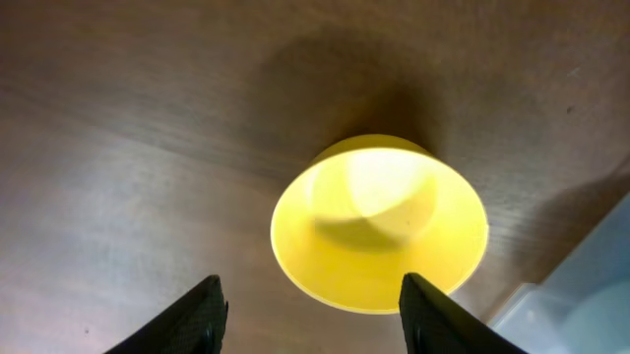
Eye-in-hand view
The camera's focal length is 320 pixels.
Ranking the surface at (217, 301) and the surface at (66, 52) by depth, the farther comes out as the surface at (66, 52).
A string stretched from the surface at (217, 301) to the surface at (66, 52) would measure 20 cm.
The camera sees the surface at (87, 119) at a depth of 22 cm.
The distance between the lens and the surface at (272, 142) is 21 cm.
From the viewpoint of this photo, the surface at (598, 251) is 22 cm away.
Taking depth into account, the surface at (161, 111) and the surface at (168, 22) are 6 cm apart.
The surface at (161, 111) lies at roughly 21 cm from the camera.
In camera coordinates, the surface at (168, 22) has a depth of 18 cm.
